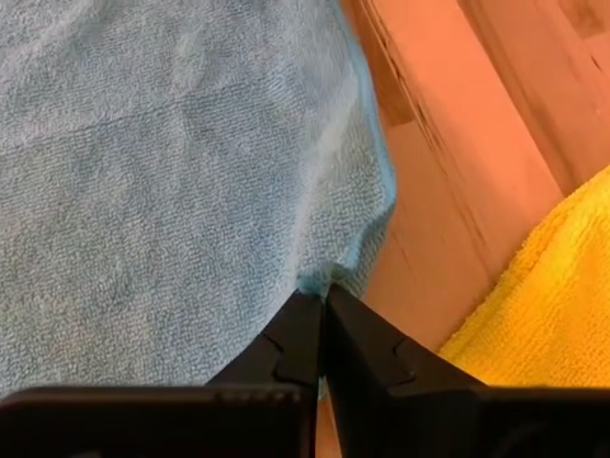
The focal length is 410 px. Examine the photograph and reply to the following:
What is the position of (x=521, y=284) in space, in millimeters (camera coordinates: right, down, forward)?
(79, 20, 153)

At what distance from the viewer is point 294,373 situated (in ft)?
0.197

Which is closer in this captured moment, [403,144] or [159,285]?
[159,285]

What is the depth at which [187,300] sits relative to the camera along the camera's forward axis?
14.2cm

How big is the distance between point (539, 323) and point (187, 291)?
12.2 centimetres

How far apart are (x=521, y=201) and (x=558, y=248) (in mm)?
29

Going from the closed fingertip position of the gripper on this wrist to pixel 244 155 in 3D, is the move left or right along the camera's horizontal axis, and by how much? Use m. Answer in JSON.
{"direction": "left", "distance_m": 0.029}

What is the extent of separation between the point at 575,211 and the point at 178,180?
14.8 centimetres

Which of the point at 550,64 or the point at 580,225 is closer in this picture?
the point at 580,225

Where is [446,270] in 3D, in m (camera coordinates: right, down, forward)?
(0.056, 0.016, 0.166)

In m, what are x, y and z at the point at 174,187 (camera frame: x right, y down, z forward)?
(-0.048, -0.015, 0.150)

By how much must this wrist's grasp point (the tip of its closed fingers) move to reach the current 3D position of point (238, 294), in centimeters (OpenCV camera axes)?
(-2.9, 0.3, 3.4)

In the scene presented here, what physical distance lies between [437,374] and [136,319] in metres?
0.111

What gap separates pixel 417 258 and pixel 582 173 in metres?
0.081

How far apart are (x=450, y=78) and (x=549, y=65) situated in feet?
0.151

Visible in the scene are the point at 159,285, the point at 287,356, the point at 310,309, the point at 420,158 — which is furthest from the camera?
the point at 420,158

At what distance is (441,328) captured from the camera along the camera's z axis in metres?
0.160

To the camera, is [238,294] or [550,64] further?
[550,64]

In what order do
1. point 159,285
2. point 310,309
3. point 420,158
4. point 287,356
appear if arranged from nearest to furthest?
1. point 287,356
2. point 310,309
3. point 159,285
4. point 420,158

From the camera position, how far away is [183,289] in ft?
0.468

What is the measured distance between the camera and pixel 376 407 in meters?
0.063

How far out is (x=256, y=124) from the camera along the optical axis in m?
0.160

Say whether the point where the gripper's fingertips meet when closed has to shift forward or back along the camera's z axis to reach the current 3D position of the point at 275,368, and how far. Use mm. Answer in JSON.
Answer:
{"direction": "back", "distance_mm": 48}

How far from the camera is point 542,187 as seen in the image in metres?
0.175

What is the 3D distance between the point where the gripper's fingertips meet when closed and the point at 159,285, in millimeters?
66

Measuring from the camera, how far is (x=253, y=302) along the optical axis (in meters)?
0.143

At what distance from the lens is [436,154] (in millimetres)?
179
